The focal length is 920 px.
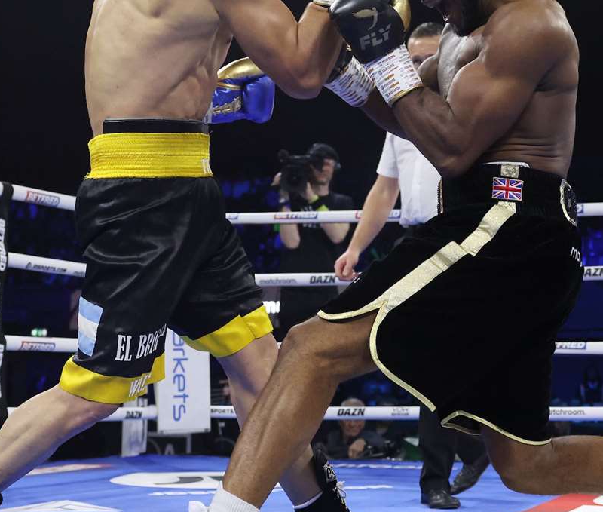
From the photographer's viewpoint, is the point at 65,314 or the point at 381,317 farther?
the point at 65,314

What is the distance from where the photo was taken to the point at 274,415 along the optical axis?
1.63 m

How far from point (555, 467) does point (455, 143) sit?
0.68 metres

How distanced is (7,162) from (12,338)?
8.62m

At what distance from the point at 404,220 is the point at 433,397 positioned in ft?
6.05

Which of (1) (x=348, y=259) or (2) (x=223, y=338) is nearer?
(2) (x=223, y=338)

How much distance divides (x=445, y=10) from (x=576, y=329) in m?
9.06

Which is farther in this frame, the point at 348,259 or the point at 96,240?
the point at 348,259

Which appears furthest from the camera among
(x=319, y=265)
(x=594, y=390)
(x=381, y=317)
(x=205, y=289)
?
(x=594, y=390)

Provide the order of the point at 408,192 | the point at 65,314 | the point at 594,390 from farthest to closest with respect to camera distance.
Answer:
the point at 65,314
the point at 594,390
the point at 408,192

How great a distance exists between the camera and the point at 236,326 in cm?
200

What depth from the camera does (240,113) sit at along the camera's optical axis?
2377 mm

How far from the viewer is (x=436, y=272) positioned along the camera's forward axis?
169 centimetres

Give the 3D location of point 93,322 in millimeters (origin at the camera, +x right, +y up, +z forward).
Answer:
(-414, -131, 1853)

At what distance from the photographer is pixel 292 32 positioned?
6.17 ft

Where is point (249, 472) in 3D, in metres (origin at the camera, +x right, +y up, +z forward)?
(-0.09, -0.37, 1.61)

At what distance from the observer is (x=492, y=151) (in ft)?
5.99

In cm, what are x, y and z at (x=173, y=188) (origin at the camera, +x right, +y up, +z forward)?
(-26, 14, 190)

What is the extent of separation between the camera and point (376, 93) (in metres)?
2.04

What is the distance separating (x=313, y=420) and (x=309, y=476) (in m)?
0.38

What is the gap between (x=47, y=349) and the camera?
3892mm

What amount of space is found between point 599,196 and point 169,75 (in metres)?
9.92

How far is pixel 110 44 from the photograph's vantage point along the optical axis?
6.37 ft
